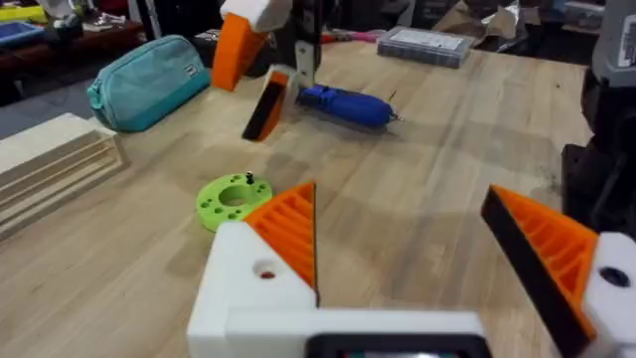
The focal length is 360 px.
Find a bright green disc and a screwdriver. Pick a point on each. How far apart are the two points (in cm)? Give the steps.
Bright green disc: pixel (229, 198), depth ≈ 43.2 cm
Screwdriver: pixel (363, 109), depth ≈ 55.5 cm
Gap across the image ≈ 21.9 cm
Depth gap = 55.5 - 43.2 = 12.3 cm
Distance = sqrt(gap across the image^2 + depth gap^2) = sqrt(21.9^2 + 12.3^2) = 25.1 cm
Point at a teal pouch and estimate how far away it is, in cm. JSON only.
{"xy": [144, 85], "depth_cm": 57.2}
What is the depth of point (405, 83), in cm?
71.6
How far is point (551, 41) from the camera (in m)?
1.411
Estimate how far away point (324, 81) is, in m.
0.726
